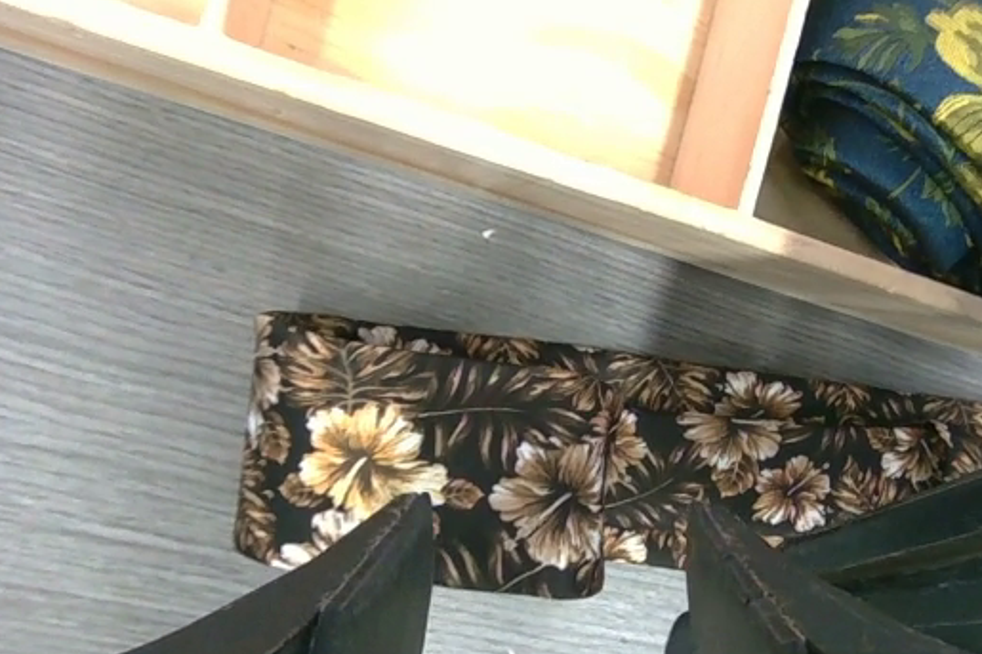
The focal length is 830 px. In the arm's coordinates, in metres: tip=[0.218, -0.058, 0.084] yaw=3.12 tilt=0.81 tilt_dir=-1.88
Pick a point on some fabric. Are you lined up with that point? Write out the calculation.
Fabric: at (561, 441)
Going straight down, the gripper lands at: (528, 493)
Error right in the picture ~ 0.007 m
Error up in the picture ~ 0.011 m
Picture right, in the arm's axes = (cos(yaw), sin(yaw)) = (cos(3.12), sin(3.12)) = (-1.000, 0.022)
Picture up, in the arm's axes = (-sin(yaw), cos(yaw)) = (-0.022, -1.000)
Move = error right * picture right + error up * picture up = 0.007 * (-1.000, 0.022) + 0.011 * (-0.022, -1.000) = (-0.007, -0.011) m
Goal = tip + move = (0.218, -0.058) + (-0.007, -0.011) = (0.211, -0.069) m
Length of the move = sqrt((-0.007)**2 + (-0.011)**2) = 0.013 m
Lined up (within 0.02 m)? 0.013 < 0.02, so yes
